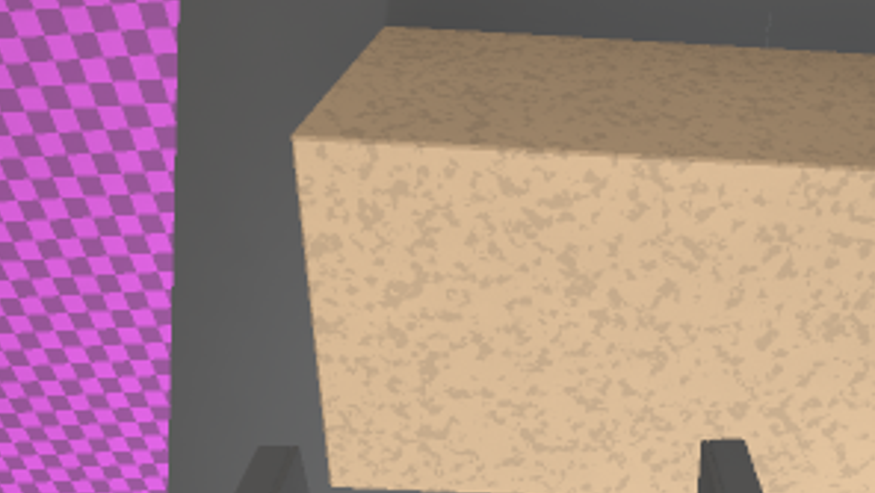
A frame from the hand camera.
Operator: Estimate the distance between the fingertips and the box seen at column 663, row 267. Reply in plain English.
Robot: The Euclidean distance from the gripper fingertips to the box is 6.8cm.
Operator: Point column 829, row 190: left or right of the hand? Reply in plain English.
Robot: With respect to the fingers, point column 829, row 190 is located on the right.
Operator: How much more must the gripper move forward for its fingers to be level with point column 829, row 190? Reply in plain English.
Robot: In the gripper's forward direction, the gap from the tips to point column 829, row 190 measures 5.8cm.
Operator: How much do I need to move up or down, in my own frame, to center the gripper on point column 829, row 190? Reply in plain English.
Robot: In the tool frame, point column 829, row 190's up/down displacement from the approach line is 2.5cm up.
